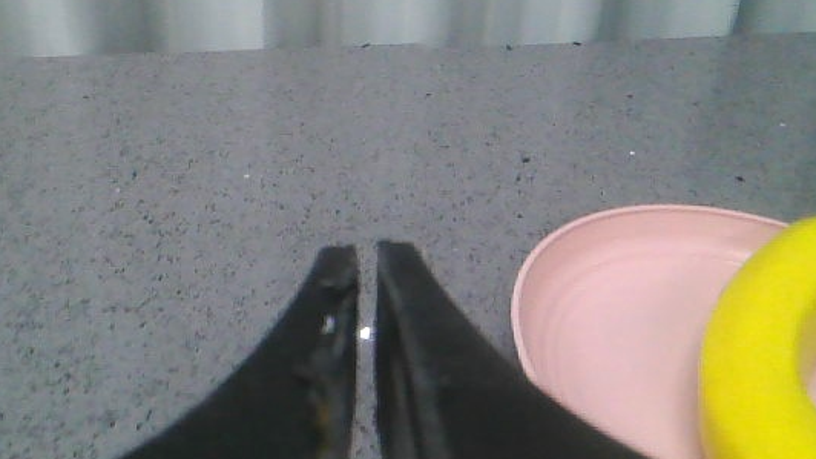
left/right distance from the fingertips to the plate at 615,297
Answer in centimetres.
right: 11.8 cm
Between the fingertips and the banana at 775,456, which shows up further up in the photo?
the fingertips
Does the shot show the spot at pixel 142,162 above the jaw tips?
yes
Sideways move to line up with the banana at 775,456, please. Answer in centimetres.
right: 12.8 cm
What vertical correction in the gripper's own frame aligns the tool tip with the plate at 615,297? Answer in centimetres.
down: 12.7 cm
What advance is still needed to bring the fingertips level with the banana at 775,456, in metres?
0.086 m
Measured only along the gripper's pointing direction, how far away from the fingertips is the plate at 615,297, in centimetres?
20.0 cm
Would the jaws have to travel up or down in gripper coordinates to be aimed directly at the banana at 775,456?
down
